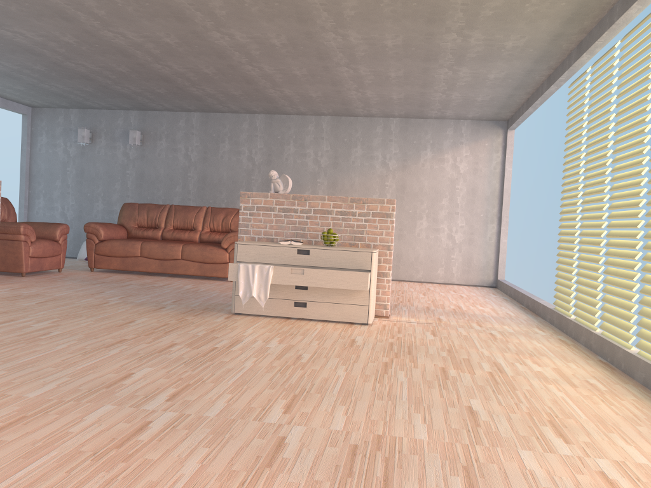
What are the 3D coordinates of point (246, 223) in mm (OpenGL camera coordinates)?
(-717, 189, -5150)

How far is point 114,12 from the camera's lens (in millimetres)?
4713

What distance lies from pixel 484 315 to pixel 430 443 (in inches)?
141

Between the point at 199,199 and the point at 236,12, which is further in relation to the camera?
the point at 199,199

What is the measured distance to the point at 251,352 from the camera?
3400mm

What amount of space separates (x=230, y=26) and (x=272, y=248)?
1982mm

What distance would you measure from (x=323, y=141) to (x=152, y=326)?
17.3 ft

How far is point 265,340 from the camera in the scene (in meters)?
3.79

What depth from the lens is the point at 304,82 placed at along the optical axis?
21.9 feet

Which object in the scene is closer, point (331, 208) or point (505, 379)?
point (505, 379)

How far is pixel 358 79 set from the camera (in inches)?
253

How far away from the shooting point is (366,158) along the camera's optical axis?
861 centimetres

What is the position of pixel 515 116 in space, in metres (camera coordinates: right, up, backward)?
(2.58, 1.73, -7.64)

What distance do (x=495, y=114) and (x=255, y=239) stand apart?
4.46m

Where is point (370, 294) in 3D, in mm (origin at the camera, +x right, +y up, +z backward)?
(361, -407, -4545)

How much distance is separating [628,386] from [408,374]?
122 centimetres

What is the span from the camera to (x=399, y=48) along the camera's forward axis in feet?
17.2

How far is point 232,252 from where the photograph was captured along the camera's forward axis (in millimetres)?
7154

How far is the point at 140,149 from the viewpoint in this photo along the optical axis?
360 inches

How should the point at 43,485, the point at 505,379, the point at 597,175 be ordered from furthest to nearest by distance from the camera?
the point at 597,175 > the point at 505,379 > the point at 43,485

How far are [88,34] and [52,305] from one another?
8.47ft

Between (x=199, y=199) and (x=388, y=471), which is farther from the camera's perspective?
(x=199, y=199)

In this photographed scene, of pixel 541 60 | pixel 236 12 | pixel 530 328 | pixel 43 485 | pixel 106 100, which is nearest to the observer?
pixel 43 485
